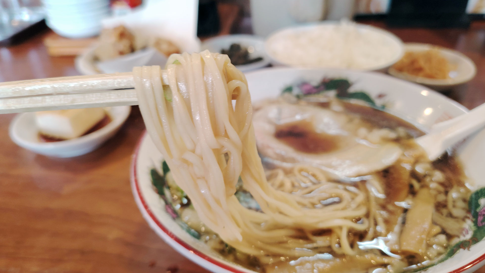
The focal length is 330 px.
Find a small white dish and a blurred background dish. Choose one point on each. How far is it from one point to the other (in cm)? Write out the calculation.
Small white dish: pixel (127, 60), depth: about 31.8 cm
Blurred background dish: pixel (335, 46), depth: about 35.2 cm
Offset across the image: about 21.0 cm
Depth offset = 35.2 - 31.8 = 3.4 cm
Distance = sqrt(offset across the image^2 + depth offset^2) = sqrt(21.0^2 + 3.4^2) = 21.3 cm
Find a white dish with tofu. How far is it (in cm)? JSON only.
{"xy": [67, 130], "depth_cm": 25.1}
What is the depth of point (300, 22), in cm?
39.5
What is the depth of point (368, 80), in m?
0.28
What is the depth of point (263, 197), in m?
0.19
